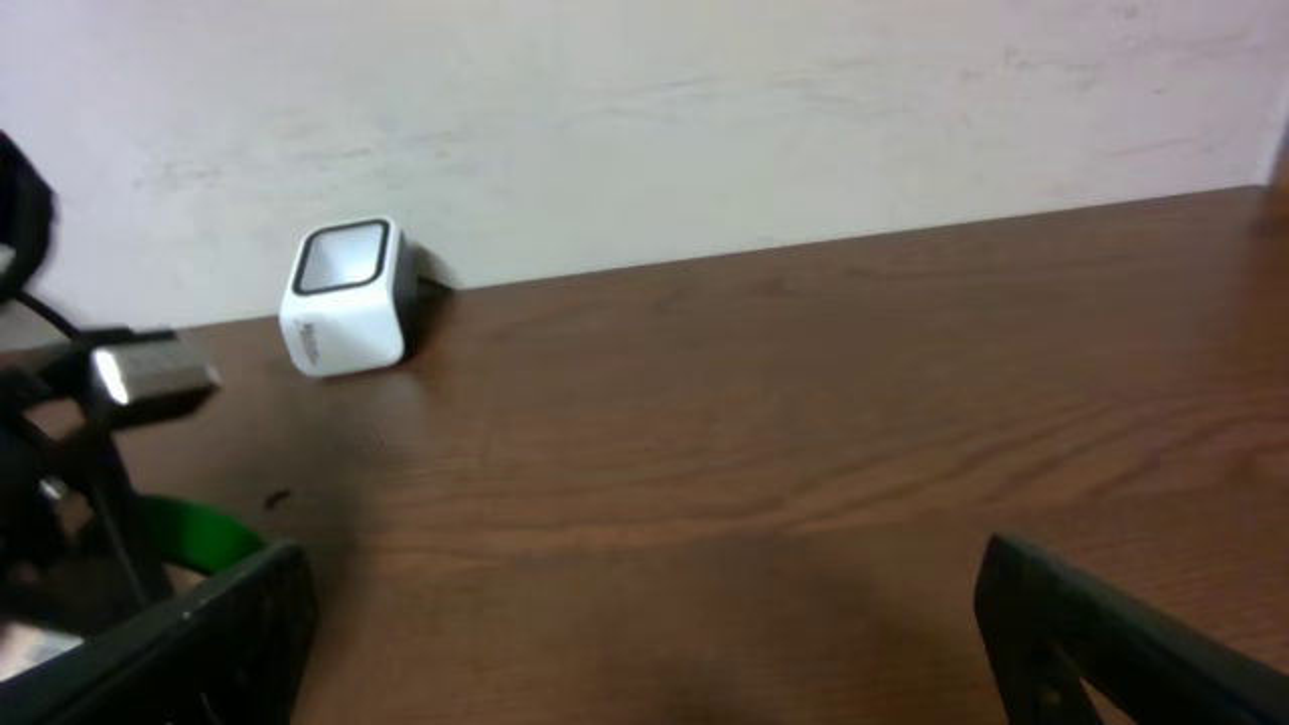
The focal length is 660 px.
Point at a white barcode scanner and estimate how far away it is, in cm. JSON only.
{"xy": [351, 288], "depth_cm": 48.9}
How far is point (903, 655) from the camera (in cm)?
24.9
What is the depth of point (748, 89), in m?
0.53
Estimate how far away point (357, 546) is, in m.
0.35
